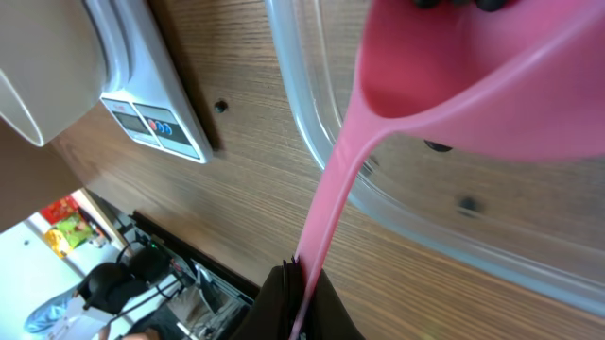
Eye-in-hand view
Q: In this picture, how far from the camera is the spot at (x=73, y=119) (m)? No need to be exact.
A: approximately 0.22 metres
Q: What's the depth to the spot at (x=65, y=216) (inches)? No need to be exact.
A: approximately 84 inches
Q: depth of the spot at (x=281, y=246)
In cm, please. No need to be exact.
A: approximately 33 centimetres
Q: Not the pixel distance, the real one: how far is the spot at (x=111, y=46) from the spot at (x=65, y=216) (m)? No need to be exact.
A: approximately 2.47 metres
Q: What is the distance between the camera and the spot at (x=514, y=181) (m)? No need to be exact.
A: approximately 0.14 metres
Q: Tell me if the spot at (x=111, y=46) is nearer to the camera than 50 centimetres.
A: yes
